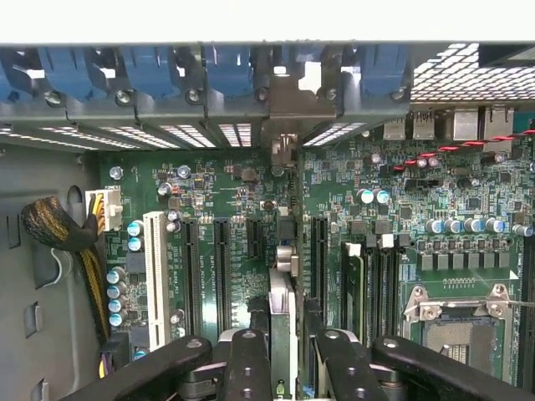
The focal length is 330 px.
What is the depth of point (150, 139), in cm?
14.8
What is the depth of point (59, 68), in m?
0.080
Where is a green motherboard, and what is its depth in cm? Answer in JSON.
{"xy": [468, 209], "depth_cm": 21.1}
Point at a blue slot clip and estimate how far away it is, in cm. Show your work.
Position in the image: (230, 72)
Opposite edges: (207, 72), (252, 69)
Size in the image = sqrt((252 - 207)^2 + (72 - 69)^2) = 45 px
Physical size: about 1.1 cm
Depth = focal length * physical size / size in the image = 330 * 1.1 / 45 = 8.1 cm
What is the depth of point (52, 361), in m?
0.161
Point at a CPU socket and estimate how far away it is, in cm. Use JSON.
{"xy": [456, 322], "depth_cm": 21.4}
